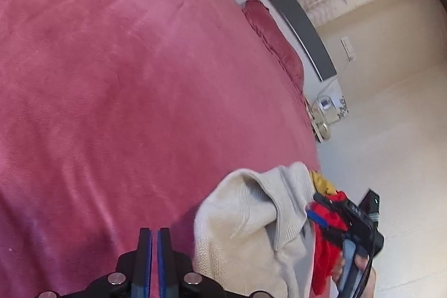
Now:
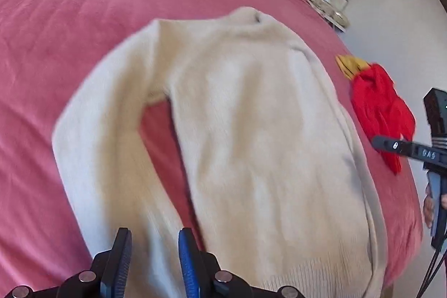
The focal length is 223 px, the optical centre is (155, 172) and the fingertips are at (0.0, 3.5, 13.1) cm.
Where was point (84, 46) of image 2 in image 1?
[92, 52]
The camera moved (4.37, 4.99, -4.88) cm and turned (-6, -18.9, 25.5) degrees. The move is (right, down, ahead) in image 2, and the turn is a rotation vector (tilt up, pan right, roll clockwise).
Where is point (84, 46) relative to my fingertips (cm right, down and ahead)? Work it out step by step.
Same point in image 1: (92, 52)
Lens distortion: noticeable, but triangulation still works here
Without the rotation = (92, 52) rotated by (6, 18.9, -25.5) degrees = (114, 54)
Disparity in x = 114 - 84 = 30 px
Pixels from centre = 114 - 155 = -41 px
Depth = (focal length × move right - pixels from centre × move ahead) / disparity = (223 × 4.37 - (-41) × (-4.88)) / 30 = (974.51 - 200.08) / 30 = 774.43 / 30 = 25.8 cm
Right of the camera ≈ -9.7 cm
Down from the camera ≈ -17.2 cm
Offset = (right, down, depth) - fingertips = (-9.7, -17.2, 25.8) - (0.0, 3.5, 13.1) = (-9.7, -20.7, 12.7) cm
Between the fingers? no
